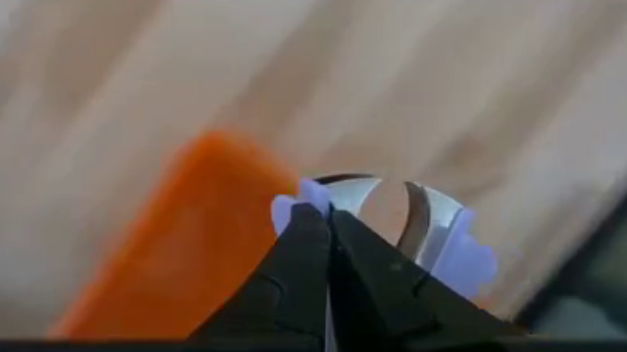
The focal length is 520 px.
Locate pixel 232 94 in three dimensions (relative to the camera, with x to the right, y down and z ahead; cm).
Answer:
(-3.9, -3.8, 23.9)

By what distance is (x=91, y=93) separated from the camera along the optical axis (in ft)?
0.712

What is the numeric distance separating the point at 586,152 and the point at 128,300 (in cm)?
28.0

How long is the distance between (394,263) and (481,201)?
24.6 centimetres

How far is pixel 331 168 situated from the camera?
271 millimetres

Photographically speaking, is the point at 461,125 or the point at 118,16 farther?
the point at 461,125

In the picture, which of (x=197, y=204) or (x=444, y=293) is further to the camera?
(x=197, y=204)

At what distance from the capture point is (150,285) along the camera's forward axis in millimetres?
257

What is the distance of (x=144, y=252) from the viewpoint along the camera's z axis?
0.251m

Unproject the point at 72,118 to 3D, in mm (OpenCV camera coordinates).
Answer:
(-106, -25, 218)

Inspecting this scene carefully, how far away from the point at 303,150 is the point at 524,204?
141 millimetres

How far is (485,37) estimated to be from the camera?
0.908ft

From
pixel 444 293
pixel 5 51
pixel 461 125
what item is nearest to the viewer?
pixel 444 293

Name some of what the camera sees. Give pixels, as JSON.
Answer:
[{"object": "stapler remover", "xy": [439, 225]}]

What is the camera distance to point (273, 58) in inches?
9.47

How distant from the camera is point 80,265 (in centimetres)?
24.2

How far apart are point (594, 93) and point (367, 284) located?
0.296m

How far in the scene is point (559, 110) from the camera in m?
0.312
